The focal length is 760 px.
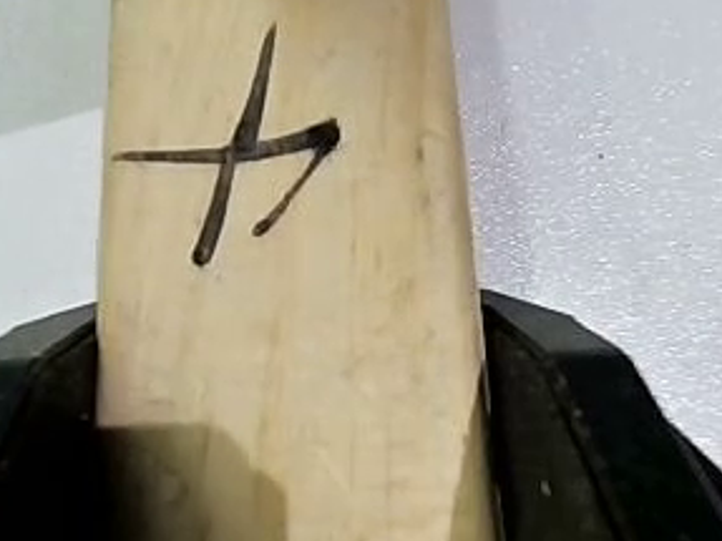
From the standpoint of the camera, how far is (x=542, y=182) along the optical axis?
106 mm

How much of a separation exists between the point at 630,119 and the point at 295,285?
0.06 metres

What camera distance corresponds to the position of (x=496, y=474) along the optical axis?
83 millimetres

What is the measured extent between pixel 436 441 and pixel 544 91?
0.180 ft

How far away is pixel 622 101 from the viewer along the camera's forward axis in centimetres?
11.1

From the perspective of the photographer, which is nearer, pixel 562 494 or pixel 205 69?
pixel 562 494

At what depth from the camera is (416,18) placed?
95 millimetres

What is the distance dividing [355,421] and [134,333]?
0.03m

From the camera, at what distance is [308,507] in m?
0.08

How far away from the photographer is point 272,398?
0.08 meters

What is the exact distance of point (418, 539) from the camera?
7.7 cm

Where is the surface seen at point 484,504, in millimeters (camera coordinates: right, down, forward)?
(12, 24, 79)

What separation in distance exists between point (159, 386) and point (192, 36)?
44mm

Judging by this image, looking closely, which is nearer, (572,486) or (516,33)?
(572,486)

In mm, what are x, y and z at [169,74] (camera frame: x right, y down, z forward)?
(-24, -25, 93)

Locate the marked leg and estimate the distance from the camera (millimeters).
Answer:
[275,39], 94 millimeters

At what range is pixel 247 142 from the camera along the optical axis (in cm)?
9.0
